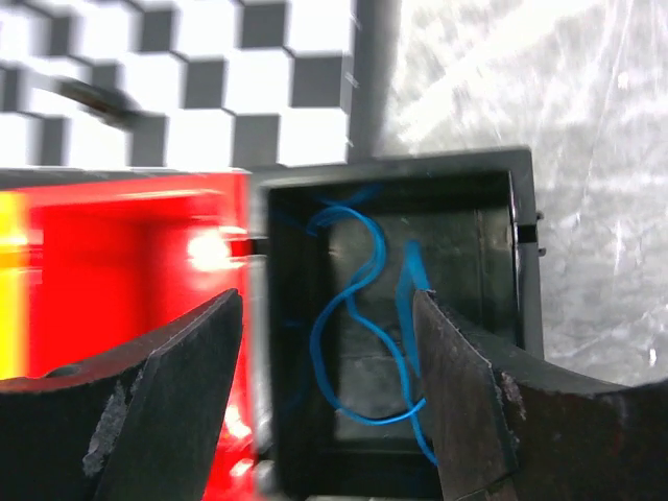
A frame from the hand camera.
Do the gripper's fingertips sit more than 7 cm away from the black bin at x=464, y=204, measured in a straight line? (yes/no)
Yes
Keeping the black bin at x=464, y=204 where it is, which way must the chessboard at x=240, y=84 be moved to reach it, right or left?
Right
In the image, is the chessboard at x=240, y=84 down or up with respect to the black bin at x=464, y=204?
Up
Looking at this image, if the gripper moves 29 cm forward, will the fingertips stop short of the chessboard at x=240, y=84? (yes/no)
No
